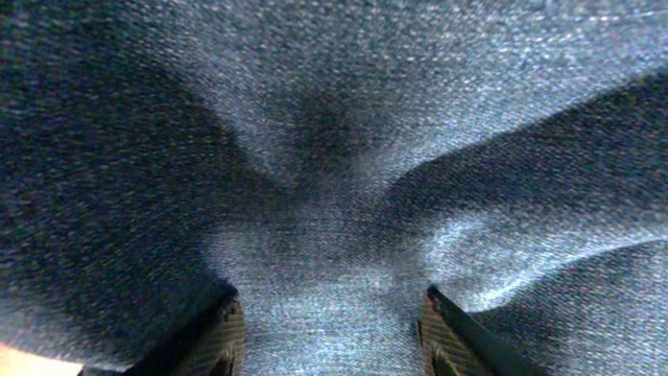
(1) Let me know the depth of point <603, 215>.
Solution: 3.3 inches.
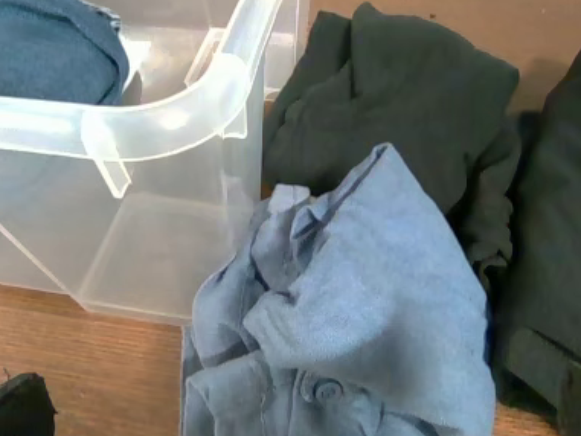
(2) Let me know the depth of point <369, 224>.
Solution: 7.1 inches.
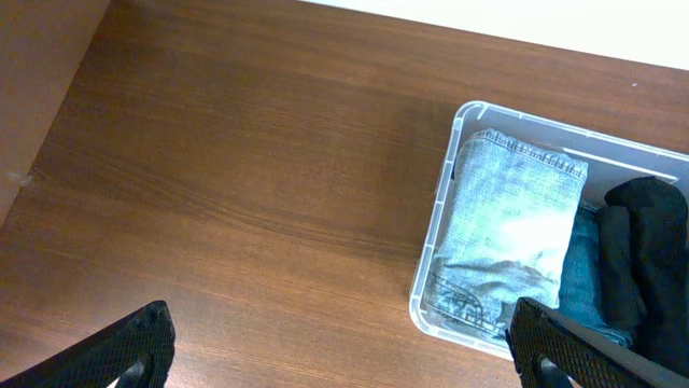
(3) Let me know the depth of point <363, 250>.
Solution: 20.3 inches.
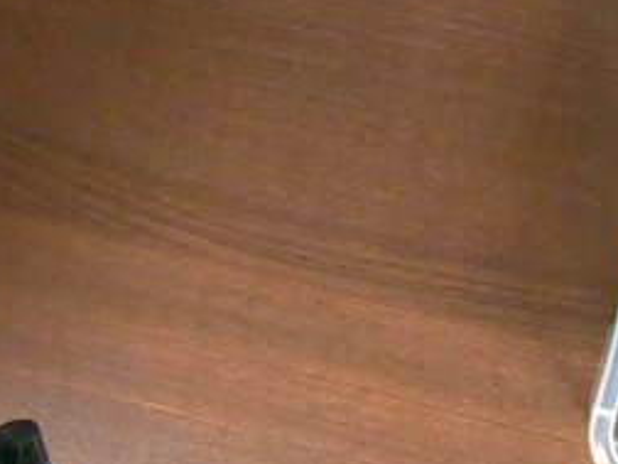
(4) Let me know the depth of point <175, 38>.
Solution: 23.1 inches.
